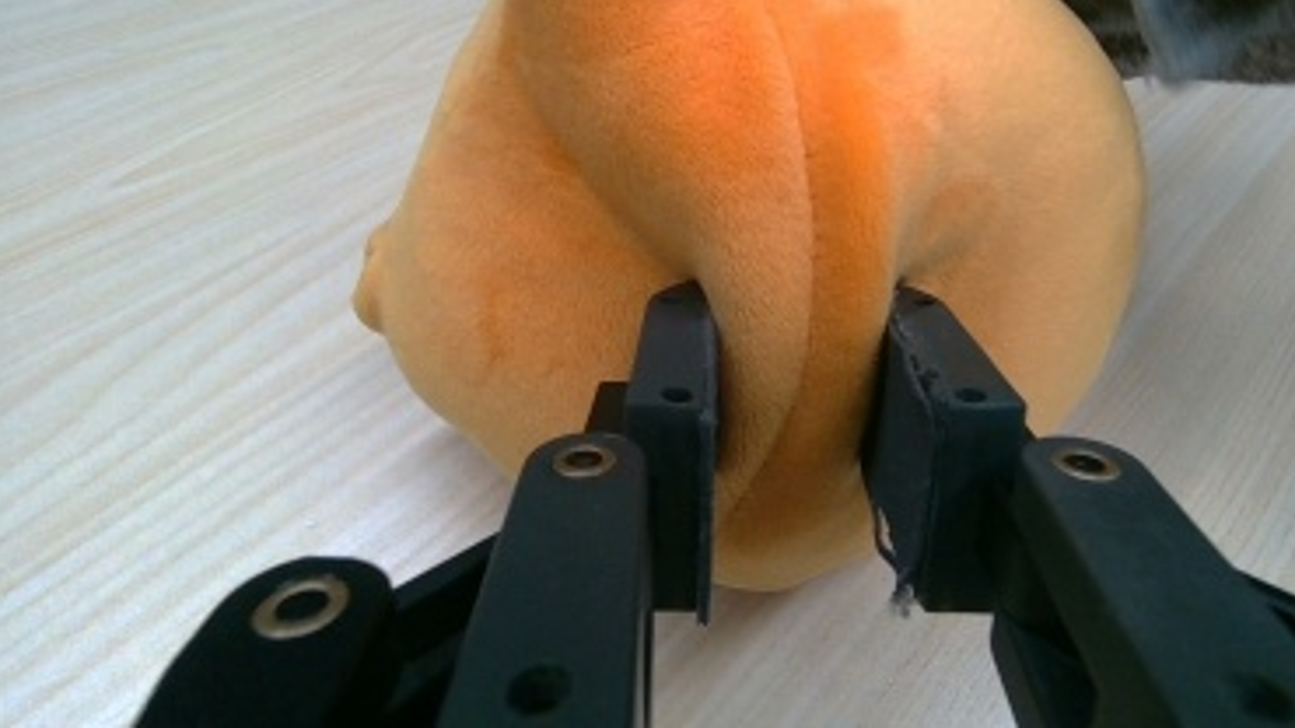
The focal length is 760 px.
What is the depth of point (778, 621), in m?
0.155
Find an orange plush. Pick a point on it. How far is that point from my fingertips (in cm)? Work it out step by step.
Where the fingertips would meet: at (789, 358), depth ~ 11.4 cm
Orange plush: at (782, 110), depth ~ 8.8 cm
Ahead = object depth - fingertip depth = 8.8 - 11.4 = -2.6 cm
Right of the fingertips ~ -0.3 cm
Down from the fingertips ~ -3.0 cm
Straight-line distance = sqrt(ahead**2 + right**2 + down**2) = sqrt((-2.6)**2 + (-0.3)**2 + (-3.0)**2) = 4.0 cm
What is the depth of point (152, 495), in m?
0.164
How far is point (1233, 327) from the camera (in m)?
0.213
